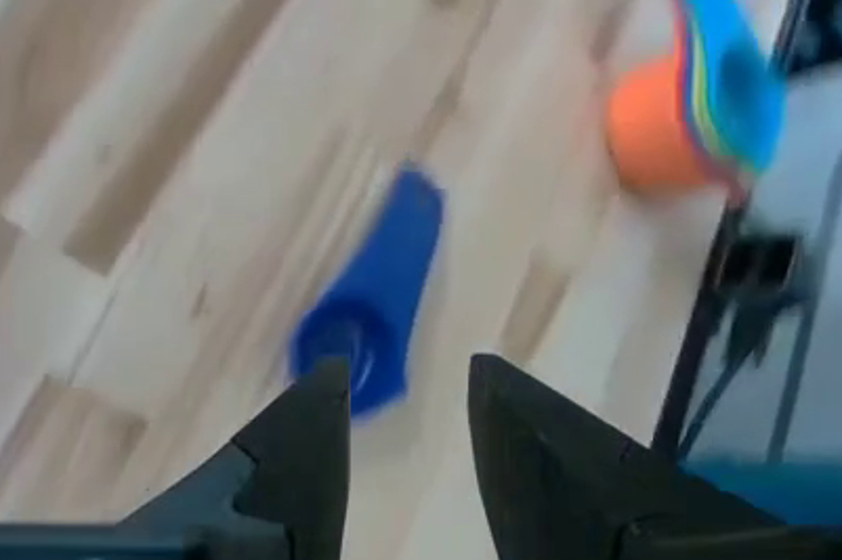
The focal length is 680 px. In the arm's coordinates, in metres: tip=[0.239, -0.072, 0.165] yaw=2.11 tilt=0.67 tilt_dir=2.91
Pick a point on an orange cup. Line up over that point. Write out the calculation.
Orange cup: pixel (656, 156)
Where the gripper would land: (158, 365)
Offset right in the picture ≈ 0.279 m
Offset up in the picture ≈ 0.117 m
Picture right, in the arm's axes = (cos(yaw), sin(yaw)) = (cos(2.11), sin(2.11)) = (-0.513, 0.858)
Picture up, in the arm's axes = (-sin(yaw), cos(yaw)) = (-0.858, -0.513)
Move = offset right · picture right + offset up · picture up = 0.279 · (-0.513, 0.858) + 0.117 · (-0.858, -0.513) = (-0.244, 0.179) m
Target = tip + move = (0.239, -0.072) + (-0.244, 0.179) = (-0.005, 0.107) m
Length of the move = √((-0.244)² + 0.179²) = 0.303 m
Lined up to begin with (within 0.02 m)? 0.303 ≥ 0.02, so no
